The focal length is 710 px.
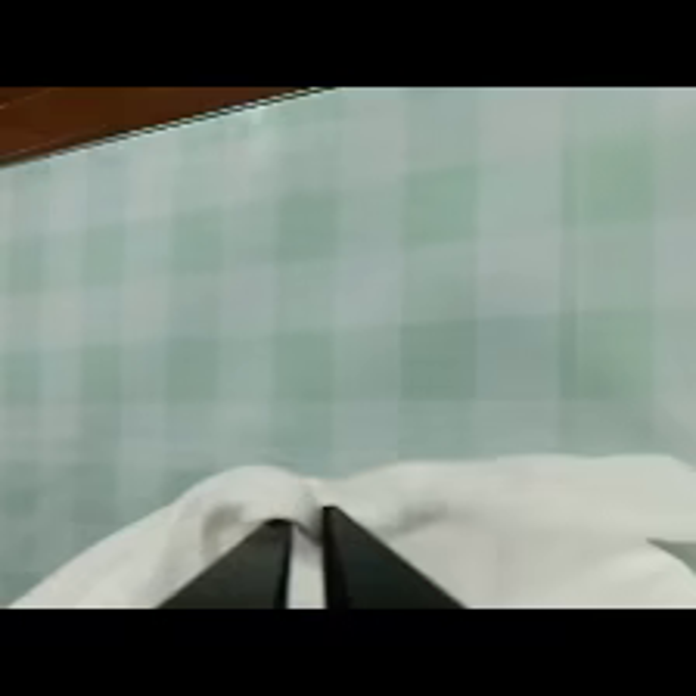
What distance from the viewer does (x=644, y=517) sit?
1.011ft

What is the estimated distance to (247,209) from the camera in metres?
0.438

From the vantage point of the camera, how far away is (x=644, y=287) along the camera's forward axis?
322mm

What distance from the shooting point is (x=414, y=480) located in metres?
0.360

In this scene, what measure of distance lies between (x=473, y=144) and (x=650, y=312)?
0.124 m

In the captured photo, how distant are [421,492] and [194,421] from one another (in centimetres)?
15.8

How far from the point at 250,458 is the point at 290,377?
2.13 inches

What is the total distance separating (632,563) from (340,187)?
0.805 feet

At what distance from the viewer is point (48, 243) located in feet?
1.731

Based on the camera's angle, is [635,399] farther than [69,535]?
No

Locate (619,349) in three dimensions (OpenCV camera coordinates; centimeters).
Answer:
(14.4, -1.7, 32.4)

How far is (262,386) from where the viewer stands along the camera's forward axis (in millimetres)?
421

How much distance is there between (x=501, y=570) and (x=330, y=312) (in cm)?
16.5

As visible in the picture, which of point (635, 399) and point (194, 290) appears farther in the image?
point (194, 290)

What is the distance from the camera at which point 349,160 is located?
405 millimetres

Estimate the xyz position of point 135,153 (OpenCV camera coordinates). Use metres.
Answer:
(-0.115, -0.160, 0.490)

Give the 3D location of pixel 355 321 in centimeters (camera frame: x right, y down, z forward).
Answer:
(3.0, -3.6, 39.3)

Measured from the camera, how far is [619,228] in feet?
1.081

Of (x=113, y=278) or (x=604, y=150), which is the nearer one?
(x=604, y=150)

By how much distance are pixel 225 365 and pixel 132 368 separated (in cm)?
7.6

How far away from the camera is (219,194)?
1.476ft
